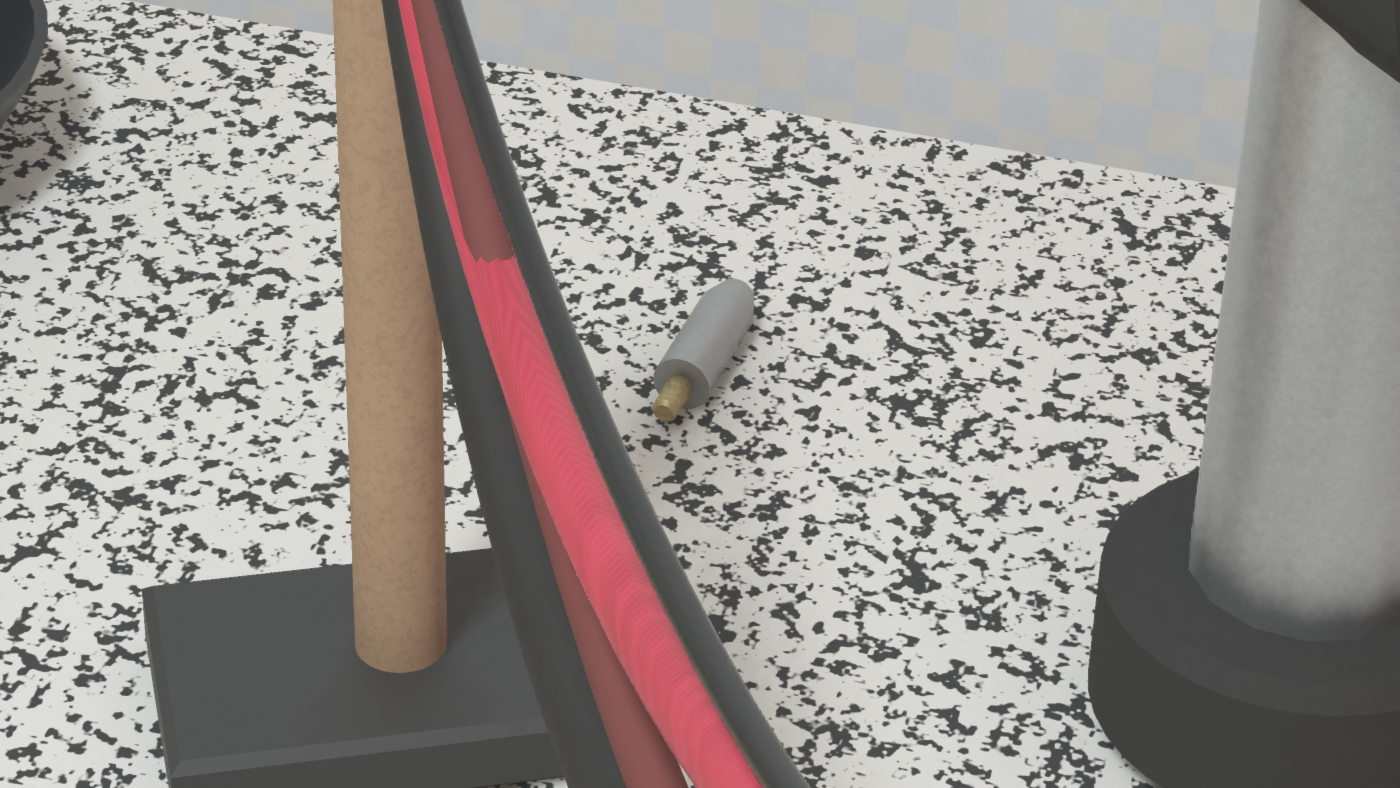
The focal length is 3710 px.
(1) How far into the scene is the spot at pixel (1267, 295), counting from the camera?
Solution: 63.1cm
(2) For this image, determine the depth of the plug at (703, 348).
Solution: 77.5cm
(3) Camera-to-spot at pixel (557, 619) range?
Solution: 48.7cm
(4) Seen from the camera, which is farther off, the spot at pixel (510, 363) or the spot at pixel (1249, 634)?
Solution: The spot at pixel (1249, 634)
(5) How much is the distance from the plug at (703, 348) to the spot at pixel (510, 363)?
Solution: 28.7cm
(6) Does the spot at pixel (1263, 311) sit beyond the 100cm mark from the camera? (Y/N)
Solution: N
